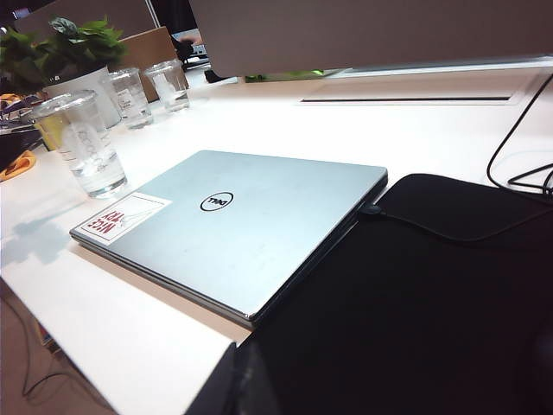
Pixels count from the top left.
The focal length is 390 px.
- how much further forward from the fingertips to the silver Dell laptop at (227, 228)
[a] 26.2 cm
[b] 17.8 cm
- [a]
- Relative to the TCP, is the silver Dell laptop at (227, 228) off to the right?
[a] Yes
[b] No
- [b]
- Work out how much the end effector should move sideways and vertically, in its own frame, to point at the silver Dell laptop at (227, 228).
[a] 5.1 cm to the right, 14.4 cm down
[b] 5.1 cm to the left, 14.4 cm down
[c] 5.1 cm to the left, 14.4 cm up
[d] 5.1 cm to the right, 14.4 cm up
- [b]
